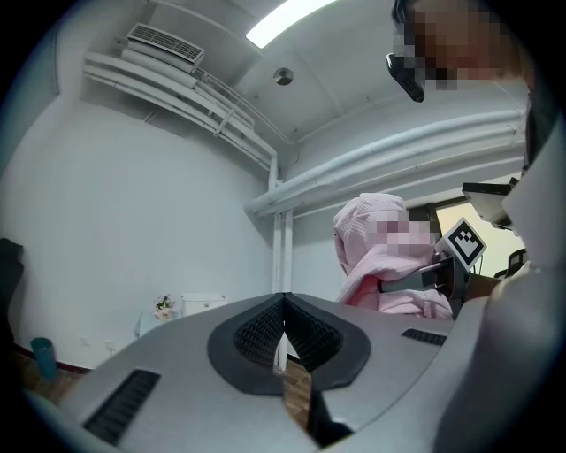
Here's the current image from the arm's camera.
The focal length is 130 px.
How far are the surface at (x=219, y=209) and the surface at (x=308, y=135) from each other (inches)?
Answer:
64.2 inches.
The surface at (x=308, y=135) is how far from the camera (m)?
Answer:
1.753 metres.
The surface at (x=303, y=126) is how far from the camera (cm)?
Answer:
177.7 centimetres.
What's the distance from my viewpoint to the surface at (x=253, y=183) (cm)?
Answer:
194.6 centimetres.
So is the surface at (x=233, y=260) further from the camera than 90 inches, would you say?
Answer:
No.
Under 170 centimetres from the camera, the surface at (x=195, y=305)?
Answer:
Yes.
